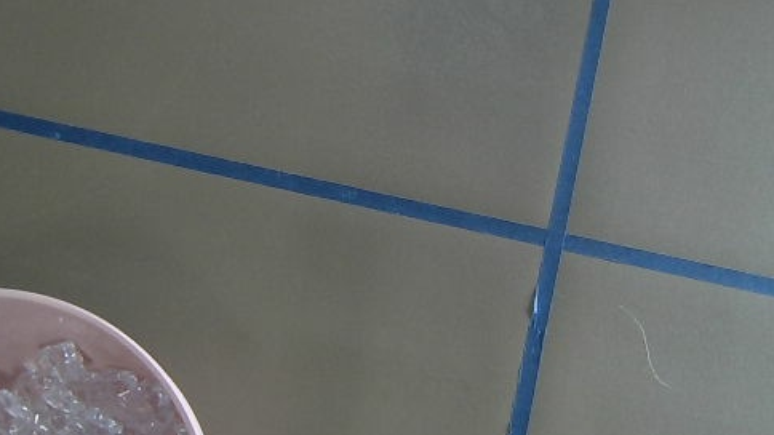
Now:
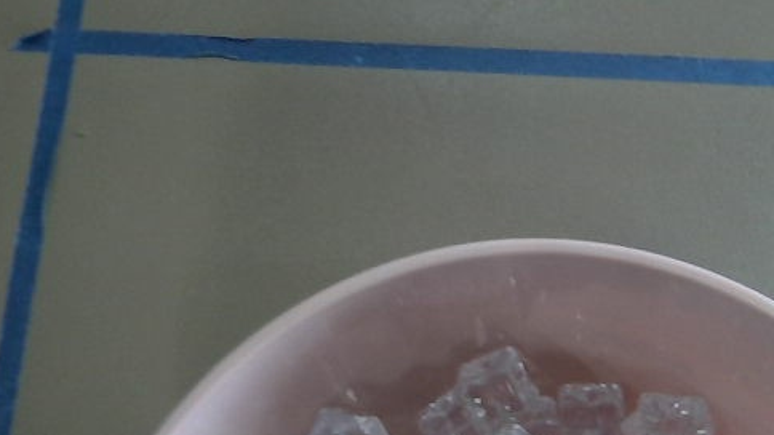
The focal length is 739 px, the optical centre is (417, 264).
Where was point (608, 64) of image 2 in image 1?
[220, 166]
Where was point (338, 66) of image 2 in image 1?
[42, 137]
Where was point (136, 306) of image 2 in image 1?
out of view
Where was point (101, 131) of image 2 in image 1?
out of view
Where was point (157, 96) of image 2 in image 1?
out of view
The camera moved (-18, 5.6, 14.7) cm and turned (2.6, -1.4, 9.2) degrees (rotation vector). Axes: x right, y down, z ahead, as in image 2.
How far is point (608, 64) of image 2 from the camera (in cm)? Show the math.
Same point in image 1: (220, 166)
Lens distortion: small
With the camera's turn undone = (220, 166) rotated by (-2.6, 1.4, -9.2) degrees = (230, 231)
Parallax in x = 230 - 608 = -378 px
Pixels from centre = 230 - 417 = -187 px
Depth = (focal length × move right - pixels from centre × move ahead) / parallax = (739 × (-18) - (-187) × 14.7) / (-378) = (-13302 - (-2748.9)) / (-378) = -10553.1 / (-378) = 27.9 cm
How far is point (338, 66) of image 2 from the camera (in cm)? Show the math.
Same point in image 1: (42, 137)
Lens distortion: small
With the camera's turn undone = (42, 137) rotated by (-2.6, 1.4, -9.2) degrees = (54, 231)
Parallax in x = 54 - 338 = -284 px
Pixels from centre = 54 - 417 = -363 px
Depth = (focal length × move right - pixels from centre × move ahead) / parallax = (739 × (-18) - (-363) × 14.7) / (-284) = (-13302 - (-5336.1)) / (-284) = -7965.9 / (-284) = 28.0 cm
